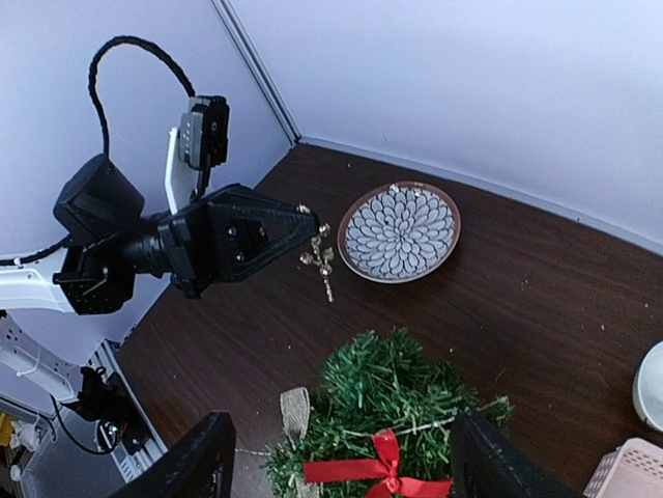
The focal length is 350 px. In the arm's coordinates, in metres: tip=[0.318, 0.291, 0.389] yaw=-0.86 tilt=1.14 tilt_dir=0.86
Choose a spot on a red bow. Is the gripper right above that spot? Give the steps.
Red bow: at (339, 471)
Spot straight below the gripper: (410, 463)
Error right in the picture ≈ -0.037 m
Error up in the picture ≈ -0.003 m
Picture right, in the arm's axes = (cos(yaw), sin(yaw)) = (cos(-0.86), sin(-0.86)) = (0.652, -0.758)
Picture up, in the arm's axes = (-sin(yaw), cos(yaw)) = (0.758, 0.652)
Move = error right · picture right + error up · picture up = -0.037 · (0.652, -0.758) + (-0.003) · (0.758, 0.652) = (-0.026, 0.026) m
Target = tip + move = (0.318, 0.291) + (-0.026, 0.026) = (0.292, 0.317) m
Length of the move = √((-0.026)² + 0.026²) = 0.037 m
Lined up (within 0.02 m)? 0.037 ≥ 0.02, so no
